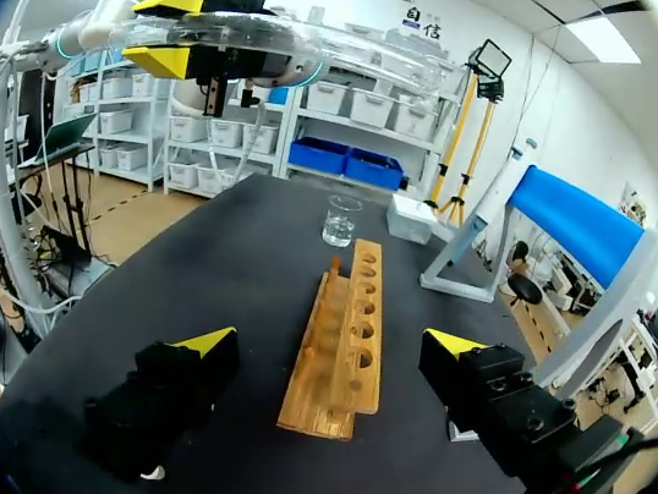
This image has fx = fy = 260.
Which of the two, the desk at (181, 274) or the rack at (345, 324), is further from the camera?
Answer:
the desk
